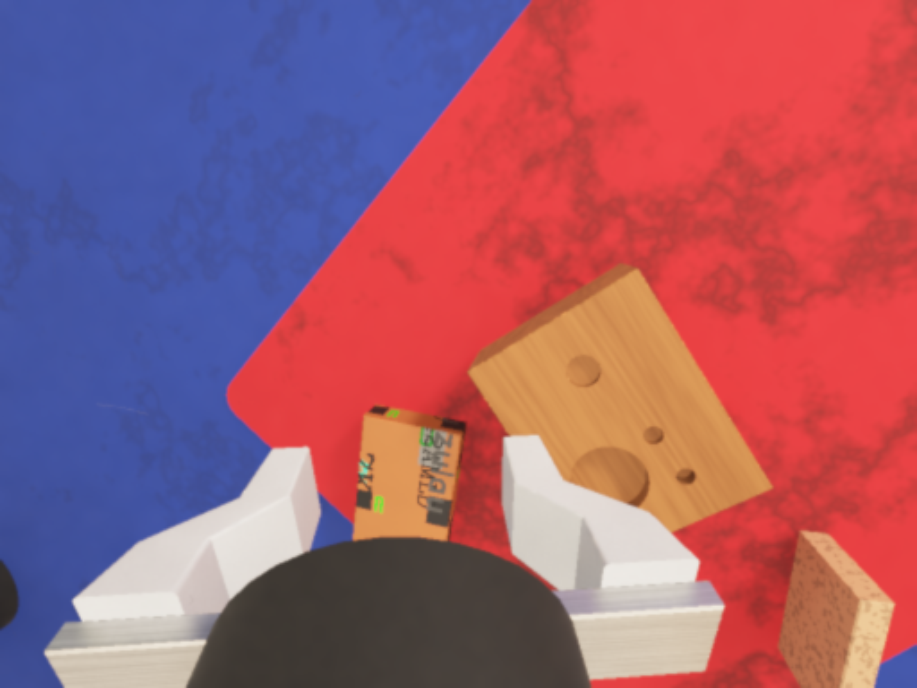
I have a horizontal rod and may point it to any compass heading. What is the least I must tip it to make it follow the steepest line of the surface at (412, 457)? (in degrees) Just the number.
0
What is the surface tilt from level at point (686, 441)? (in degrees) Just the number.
0
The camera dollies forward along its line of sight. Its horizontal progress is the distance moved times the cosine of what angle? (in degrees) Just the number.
74
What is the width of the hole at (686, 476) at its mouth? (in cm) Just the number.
0.8
